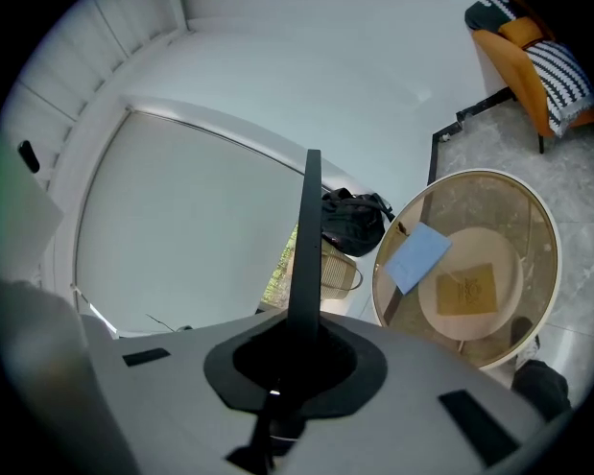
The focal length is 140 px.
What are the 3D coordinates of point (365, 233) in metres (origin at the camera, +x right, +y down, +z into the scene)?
(0.309, -0.017, 0.623)

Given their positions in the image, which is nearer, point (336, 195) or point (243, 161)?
point (336, 195)

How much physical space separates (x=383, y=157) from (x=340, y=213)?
1.734ft

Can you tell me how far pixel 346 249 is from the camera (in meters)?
0.71

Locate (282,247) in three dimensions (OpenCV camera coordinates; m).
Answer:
(-0.085, 0.057, 0.854)

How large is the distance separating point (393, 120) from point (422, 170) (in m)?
0.42

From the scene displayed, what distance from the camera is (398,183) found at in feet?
2.46

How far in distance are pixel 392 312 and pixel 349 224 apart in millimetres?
388

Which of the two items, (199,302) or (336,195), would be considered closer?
(336,195)

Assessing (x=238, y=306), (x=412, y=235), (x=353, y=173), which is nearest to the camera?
(x=412, y=235)

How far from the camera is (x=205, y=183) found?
2.529 feet

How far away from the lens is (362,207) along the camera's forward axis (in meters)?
0.60

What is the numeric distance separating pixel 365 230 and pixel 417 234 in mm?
231

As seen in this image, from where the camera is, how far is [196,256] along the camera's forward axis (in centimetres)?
76.2

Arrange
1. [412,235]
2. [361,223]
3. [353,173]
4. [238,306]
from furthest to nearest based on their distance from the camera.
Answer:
[238,306] > [353,173] > [361,223] > [412,235]

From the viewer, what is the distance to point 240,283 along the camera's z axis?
2.653 feet

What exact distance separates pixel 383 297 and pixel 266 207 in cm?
74.7

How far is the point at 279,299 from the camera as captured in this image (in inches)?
38.27

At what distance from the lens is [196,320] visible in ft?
2.46

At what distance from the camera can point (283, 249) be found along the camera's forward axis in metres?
0.85

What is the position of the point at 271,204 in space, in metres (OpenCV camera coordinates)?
(-0.154, -0.194, 0.843)

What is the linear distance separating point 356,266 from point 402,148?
33.74 inches
